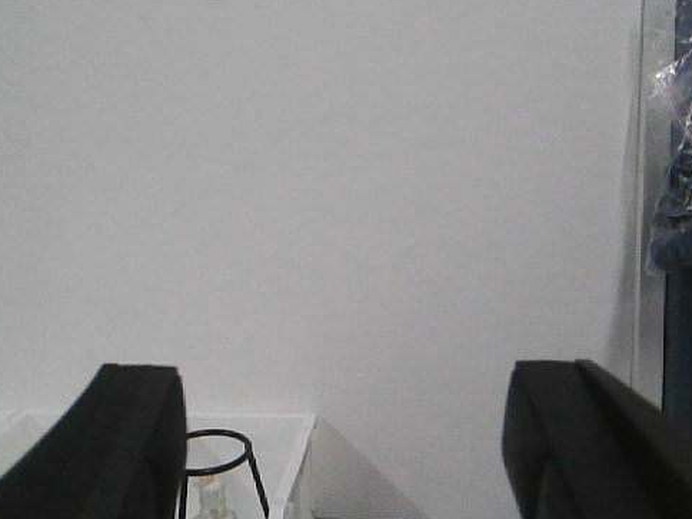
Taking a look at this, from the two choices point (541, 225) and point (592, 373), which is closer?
point (592, 373)

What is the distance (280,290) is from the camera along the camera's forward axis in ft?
2.347

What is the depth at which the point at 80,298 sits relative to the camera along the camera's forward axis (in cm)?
73.6

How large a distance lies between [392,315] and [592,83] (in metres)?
0.292

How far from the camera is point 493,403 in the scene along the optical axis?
2.354 ft

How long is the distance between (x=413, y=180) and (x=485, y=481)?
31.4cm

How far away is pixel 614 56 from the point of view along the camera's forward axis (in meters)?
0.648

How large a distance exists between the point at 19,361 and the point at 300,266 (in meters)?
0.318

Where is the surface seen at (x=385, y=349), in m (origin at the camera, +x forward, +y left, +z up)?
(0.717, -0.039, -0.091)

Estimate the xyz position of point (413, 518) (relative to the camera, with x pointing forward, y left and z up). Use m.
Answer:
(0.745, -0.069, -0.266)

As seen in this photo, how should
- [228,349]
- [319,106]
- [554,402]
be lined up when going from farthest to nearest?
[228,349] → [319,106] → [554,402]

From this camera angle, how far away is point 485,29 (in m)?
0.652

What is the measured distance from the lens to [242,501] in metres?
0.639

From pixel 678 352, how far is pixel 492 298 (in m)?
0.173

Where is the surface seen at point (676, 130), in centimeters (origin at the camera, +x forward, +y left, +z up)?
(60.1, -28.1, 11.0)

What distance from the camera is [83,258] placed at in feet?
2.386

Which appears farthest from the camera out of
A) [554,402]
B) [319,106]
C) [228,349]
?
[228,349]

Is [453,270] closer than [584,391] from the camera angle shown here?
No

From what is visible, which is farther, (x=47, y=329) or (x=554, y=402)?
(x=47, y=329)

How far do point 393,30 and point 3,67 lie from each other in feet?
1.271

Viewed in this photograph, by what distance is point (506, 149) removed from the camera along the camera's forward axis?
67.1cm

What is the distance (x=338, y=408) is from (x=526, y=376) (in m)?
0.638

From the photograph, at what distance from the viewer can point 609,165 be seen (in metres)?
0.666
